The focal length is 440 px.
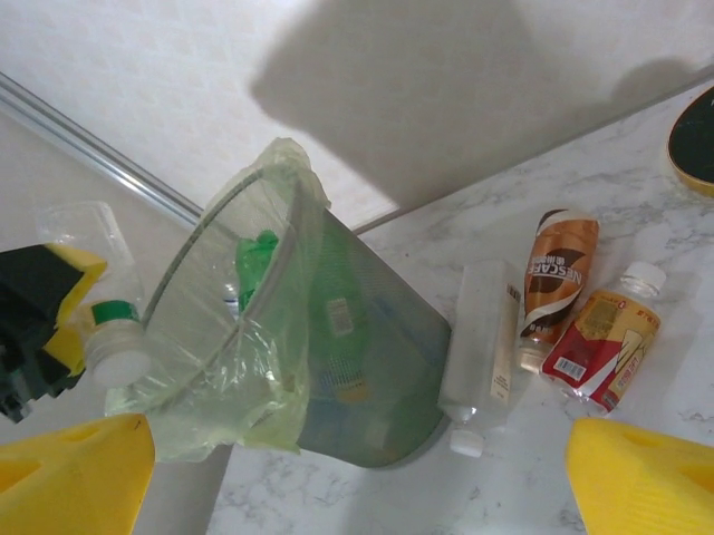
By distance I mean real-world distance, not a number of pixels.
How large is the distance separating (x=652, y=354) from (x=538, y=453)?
0.13m

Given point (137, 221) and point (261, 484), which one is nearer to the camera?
point (261, 484)

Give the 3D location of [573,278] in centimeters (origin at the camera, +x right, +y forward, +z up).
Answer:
(20.9, 42.1, -0.7)

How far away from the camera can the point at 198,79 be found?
623 mm

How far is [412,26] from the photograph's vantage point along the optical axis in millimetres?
509

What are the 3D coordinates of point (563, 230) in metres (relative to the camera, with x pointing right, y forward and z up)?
(0.208, 0.438, 0.041)

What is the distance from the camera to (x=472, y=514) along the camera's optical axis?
412 millimetres

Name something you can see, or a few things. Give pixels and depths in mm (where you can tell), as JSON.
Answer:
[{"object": "bin", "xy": [357, 385], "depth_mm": 403}, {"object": "red-labelled bottle", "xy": [608, 348], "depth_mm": 352}, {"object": "slim clear bottle", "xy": [483, 356]}]

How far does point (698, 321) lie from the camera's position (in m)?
0.37

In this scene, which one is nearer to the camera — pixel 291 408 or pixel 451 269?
pixel 291 408

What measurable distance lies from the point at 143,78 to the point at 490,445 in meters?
0.67

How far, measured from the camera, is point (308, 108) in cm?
63.1

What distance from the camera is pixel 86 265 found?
29.5 centimetres

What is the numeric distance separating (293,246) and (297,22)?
346 mm

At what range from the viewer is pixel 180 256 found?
52.4cm

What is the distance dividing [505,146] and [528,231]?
153 millimetres

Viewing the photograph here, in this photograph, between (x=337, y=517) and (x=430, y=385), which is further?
(x=337, y=517)

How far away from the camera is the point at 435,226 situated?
673 mm
